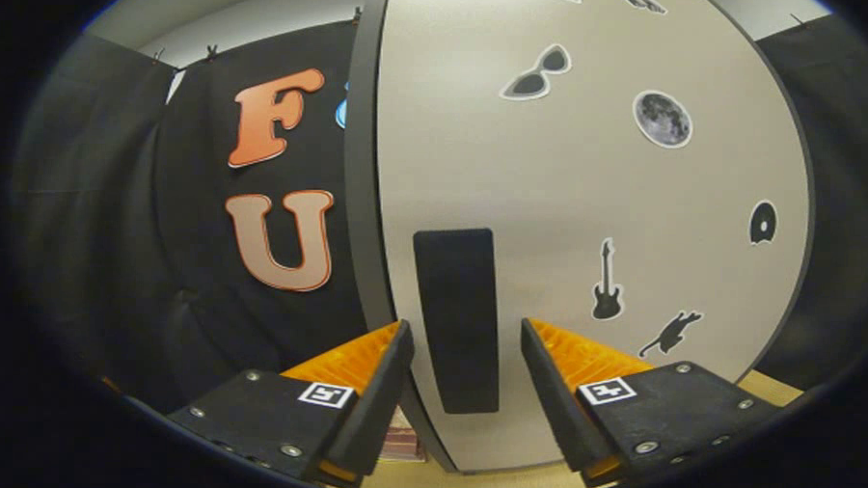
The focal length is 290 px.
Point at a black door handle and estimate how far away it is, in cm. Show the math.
Position in the image: (456, 318)
Opposite edges: (424, 324), (497, 319)
Size in the image = √((497 - 424)² + (324 - 319)²) = 73 px
Physical size ≈ 4.1 cm
Distance = focal length × physical size / size in the image = 290 × 4.1 / 73 = 16.3 cm
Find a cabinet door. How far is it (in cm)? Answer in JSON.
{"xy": [576, 198], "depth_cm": 14.9}
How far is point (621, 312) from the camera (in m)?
0.155
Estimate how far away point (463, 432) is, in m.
0.167
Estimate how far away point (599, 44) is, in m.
0.139
